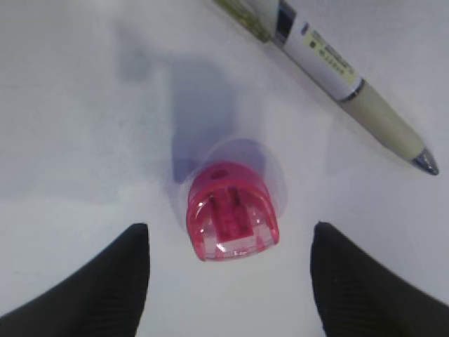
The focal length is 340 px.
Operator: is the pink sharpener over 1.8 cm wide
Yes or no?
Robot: Yes
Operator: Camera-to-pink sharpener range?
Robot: About 13.7 cm
